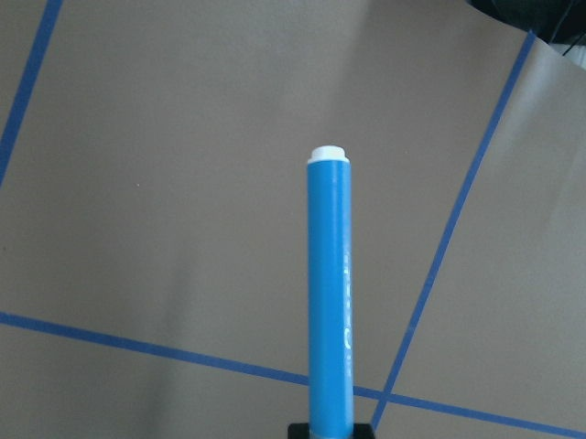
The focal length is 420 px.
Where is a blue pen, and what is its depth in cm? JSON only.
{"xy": [328, 165], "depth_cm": 14.2}
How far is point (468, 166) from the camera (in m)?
0.43
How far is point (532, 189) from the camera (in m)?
0.45
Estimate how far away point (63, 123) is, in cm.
33.4
